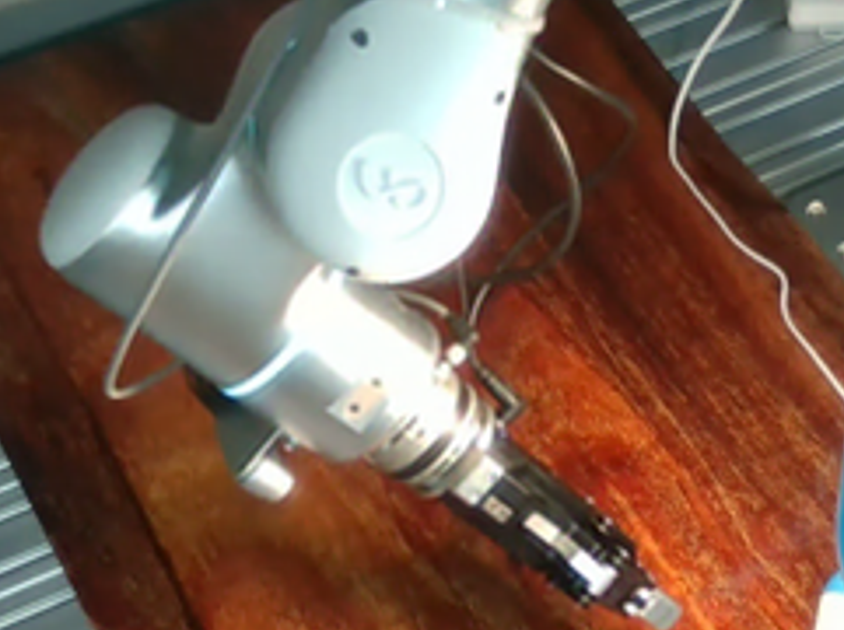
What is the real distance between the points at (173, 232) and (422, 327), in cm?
15.1
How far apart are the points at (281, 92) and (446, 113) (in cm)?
7.8
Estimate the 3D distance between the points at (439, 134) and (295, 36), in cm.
11.1
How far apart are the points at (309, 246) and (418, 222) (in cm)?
4.8
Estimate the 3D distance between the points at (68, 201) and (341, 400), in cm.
16.6
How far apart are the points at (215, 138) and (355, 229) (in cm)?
10.7
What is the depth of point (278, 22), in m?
0.764
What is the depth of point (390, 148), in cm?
67.0
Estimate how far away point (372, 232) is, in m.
0.685
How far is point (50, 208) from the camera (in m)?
0.748
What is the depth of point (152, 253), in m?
0.769
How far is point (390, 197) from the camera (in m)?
0.680
